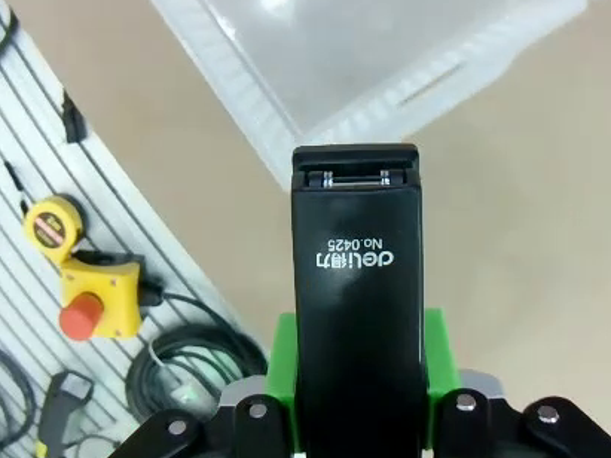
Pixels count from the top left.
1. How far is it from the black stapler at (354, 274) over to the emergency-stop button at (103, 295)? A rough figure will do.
approximately 0.46 m
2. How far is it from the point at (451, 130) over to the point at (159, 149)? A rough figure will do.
approximately 0.21 m
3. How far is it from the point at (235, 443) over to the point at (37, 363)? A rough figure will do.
approximately 0.63 m
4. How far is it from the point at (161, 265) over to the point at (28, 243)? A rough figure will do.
approximately 0.16 m
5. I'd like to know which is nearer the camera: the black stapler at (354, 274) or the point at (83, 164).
the black stapler at (354, 274)
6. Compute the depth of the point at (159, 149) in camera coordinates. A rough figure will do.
approximately 0.38 m
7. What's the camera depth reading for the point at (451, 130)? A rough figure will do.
approximately 0.37 m
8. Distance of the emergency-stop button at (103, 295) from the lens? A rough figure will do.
approximately 0.52 m
